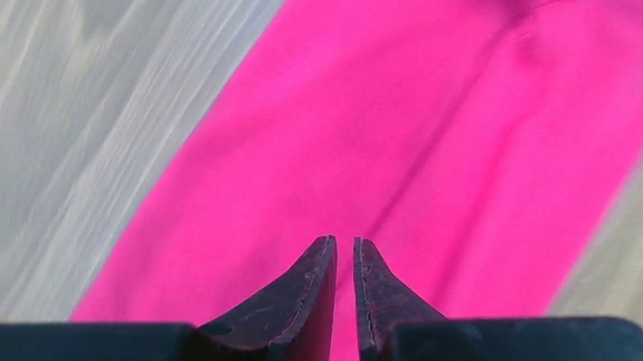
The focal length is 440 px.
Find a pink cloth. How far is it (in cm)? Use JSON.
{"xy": [455, 88], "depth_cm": 22.9}
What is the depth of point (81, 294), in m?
0.214
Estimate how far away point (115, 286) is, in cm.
21.6
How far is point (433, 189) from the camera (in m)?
0.229
